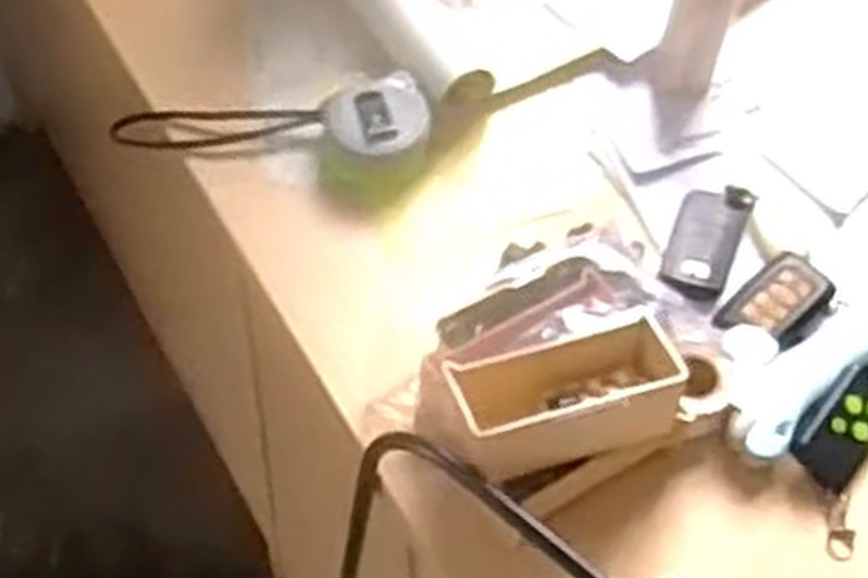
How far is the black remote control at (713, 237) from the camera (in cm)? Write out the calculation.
Opposite edges: (731, 184), (690, 301)
Real span parallel to the image plane ≈ 7.2 cm
Apparent span = √((731 - 690)² + (301 - 184)²) = 124 px
Focal length ≈ 1290 px
Depth = focal length × real span / apparent span = 1290 × 7.2 / 124 = 74.9 cm
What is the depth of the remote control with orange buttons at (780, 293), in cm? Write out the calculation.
Opposite edges: (723, 333), (803, 255)
Real span parallel to the image plane ≈ 6.2 cm
Apparent span = √((803 - 723)² + (333 - 255)²) = 112 px
Depth = focal length × real span / apparent span = 1290 × 6.2 / 112 = 71.4 cm
